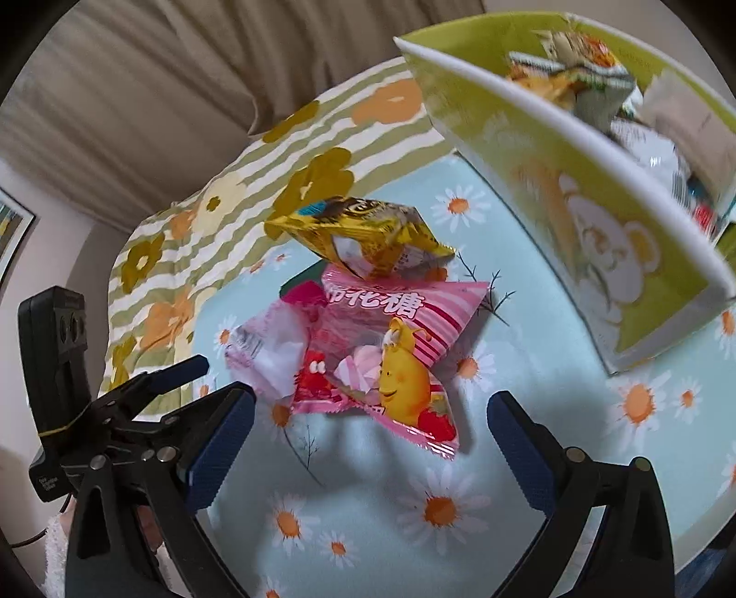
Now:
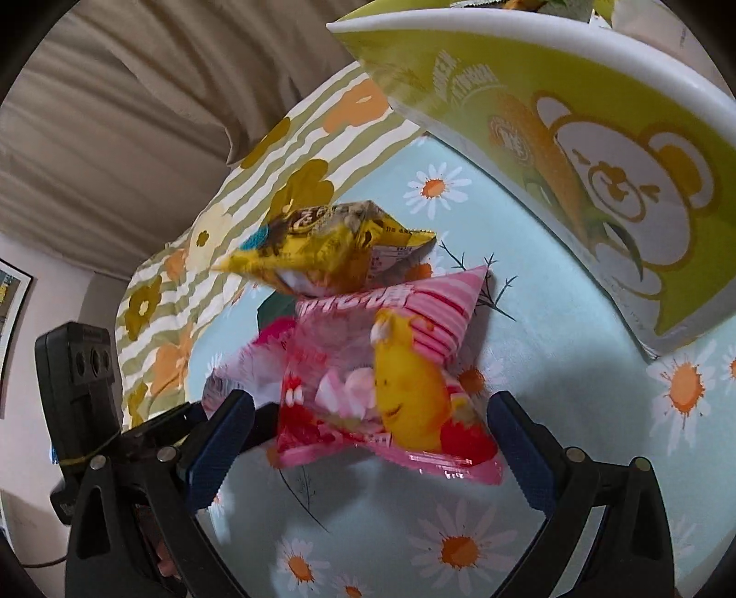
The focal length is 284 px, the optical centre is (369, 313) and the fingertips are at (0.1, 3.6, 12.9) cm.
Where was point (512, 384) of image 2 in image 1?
[498, 376]
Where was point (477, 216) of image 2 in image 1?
[491, 237]
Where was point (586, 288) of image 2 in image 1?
[568, 312]
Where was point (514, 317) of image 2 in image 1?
[508, 323]
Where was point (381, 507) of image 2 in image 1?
[376, 465]
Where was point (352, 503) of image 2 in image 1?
[349, 461]
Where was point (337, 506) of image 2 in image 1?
[335, 463]
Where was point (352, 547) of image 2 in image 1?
[343, 502]
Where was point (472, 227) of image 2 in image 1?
[486, 246]
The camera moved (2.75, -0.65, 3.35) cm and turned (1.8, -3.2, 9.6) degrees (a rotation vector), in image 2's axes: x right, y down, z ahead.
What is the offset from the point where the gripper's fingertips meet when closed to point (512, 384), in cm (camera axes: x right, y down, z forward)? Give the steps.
Same point in image 1: (498, 376)
Lens distortion: too large to triangulate
Depth ≈ 14.0 cm
Right of the camera ≈ 8.0 cm
Down from the camera ≈ 3.9 cm
Offset = (right, down, depth) - fingertips = (8.0, 3.9, 14.0) - (0.1, 3.6, 12.9) = (7.9, 0.3, 1.1) cm
Is that point where the fingertips would close? no
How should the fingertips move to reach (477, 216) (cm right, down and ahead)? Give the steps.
Same point in image 1: (491, 237)
Lens distortion: too large to triangulate
Depth ≈ 18.8 cm
Right of the camera ≈ 7.9 cm
Down from the camera ≈ -7.1 cm
Offset = (right, down, depth) - fingertips = (7.9, -7.1, 18.8) - (0.1, 3.6, 12.9) = (7.8, -10.7, 5.9) cm
Is that point where the fingertips would close? no
